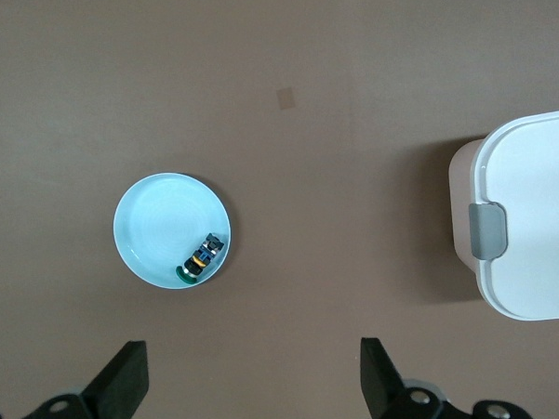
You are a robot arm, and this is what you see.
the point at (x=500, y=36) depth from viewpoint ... 51 cm
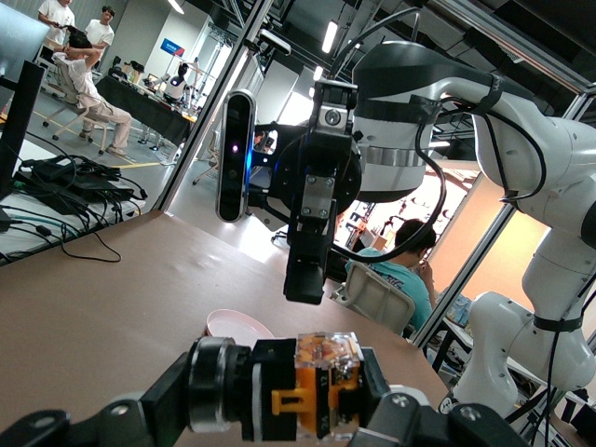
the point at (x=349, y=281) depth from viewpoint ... 194 cm
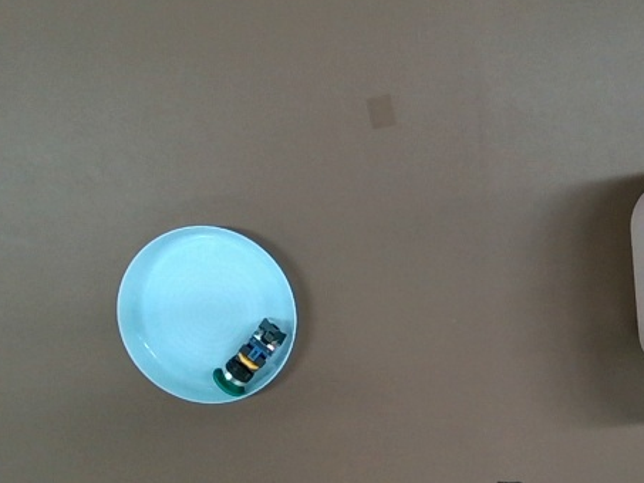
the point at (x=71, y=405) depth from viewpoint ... 61 cm
